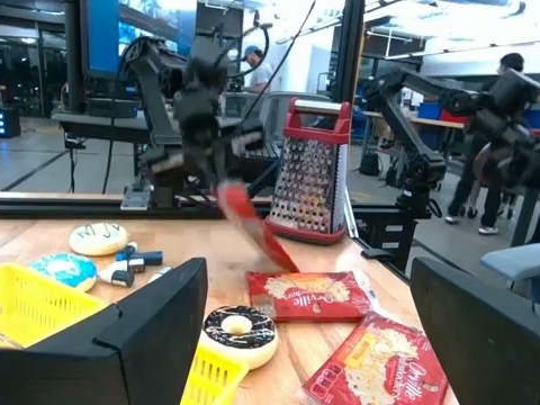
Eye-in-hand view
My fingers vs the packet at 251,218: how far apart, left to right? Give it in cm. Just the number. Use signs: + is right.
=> -4.3
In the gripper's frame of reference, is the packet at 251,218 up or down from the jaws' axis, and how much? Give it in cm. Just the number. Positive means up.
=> -12.8
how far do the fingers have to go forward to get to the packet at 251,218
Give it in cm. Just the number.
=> 36.0
